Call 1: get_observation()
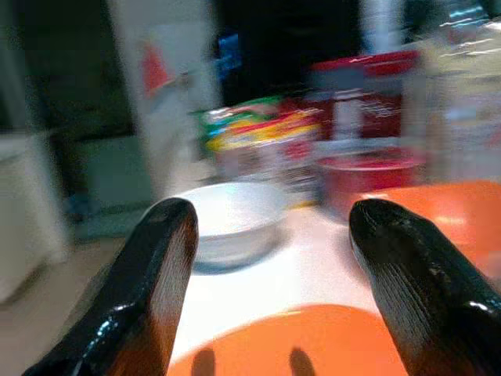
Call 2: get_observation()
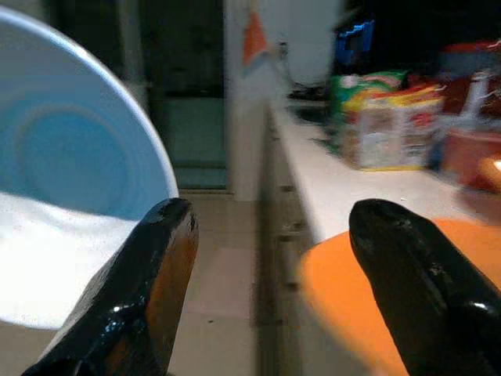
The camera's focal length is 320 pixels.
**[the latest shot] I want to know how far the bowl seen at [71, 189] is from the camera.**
0.204 metres

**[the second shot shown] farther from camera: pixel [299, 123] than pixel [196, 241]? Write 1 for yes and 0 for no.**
1

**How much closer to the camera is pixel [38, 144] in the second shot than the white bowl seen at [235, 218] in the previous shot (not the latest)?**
0.229 metres

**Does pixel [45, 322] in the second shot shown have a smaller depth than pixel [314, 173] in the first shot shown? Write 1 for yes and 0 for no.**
1

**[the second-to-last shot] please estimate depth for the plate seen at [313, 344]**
0.206 metres

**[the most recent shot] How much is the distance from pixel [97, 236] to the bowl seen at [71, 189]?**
0.034 metres

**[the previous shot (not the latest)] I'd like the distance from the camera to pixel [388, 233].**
0.077 metres

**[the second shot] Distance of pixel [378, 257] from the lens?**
0.085 metres

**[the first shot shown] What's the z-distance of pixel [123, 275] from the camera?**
0.062 metres

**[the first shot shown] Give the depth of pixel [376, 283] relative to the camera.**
0.086 metres

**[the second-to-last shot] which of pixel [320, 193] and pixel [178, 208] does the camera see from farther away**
pixel [320, 193]

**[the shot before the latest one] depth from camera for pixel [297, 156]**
0.459 metres

